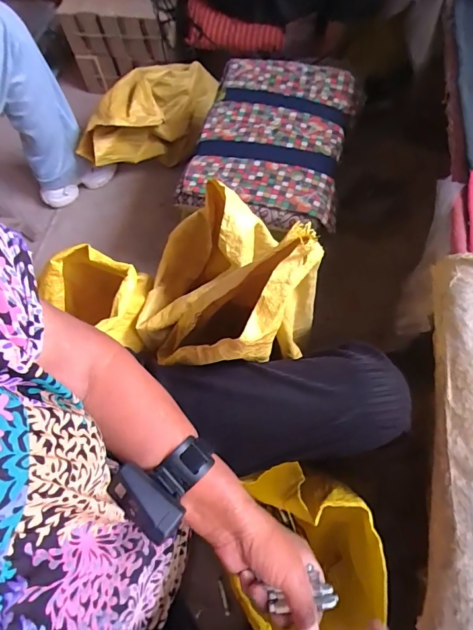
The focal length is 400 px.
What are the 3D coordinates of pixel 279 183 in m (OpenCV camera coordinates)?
(0.084, -0.259, 0.781)

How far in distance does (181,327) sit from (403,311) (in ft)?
1.141

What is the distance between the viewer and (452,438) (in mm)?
427

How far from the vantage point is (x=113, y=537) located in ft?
1.151

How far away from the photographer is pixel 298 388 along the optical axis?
0.440 m

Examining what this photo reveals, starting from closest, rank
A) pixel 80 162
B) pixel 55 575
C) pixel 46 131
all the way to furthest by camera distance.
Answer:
pixel 55 575
pixel 46 131
pixel 80 162

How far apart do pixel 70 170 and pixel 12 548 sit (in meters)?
1.106

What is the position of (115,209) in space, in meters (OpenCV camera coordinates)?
(-0.379, -0.330, 1.239)

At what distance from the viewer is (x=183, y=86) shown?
111.4 centimetres

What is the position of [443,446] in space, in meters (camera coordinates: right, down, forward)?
(0.224, 0.142, 0.429)

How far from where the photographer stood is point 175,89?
1.116 metres

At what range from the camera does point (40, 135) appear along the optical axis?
101.6 centimetres

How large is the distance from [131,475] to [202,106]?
1.138m

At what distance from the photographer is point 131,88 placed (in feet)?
3.316

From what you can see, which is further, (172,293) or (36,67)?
(36,67)

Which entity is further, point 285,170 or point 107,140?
point 107,140

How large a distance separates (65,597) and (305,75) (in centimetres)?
100.8

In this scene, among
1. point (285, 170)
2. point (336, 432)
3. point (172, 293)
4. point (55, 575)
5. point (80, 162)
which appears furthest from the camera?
point (80, 162)

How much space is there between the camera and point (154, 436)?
37.6cm

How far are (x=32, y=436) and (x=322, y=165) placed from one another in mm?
766

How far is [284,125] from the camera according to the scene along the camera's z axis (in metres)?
0.842

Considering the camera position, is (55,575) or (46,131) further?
(46,131)

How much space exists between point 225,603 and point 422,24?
1285 mm
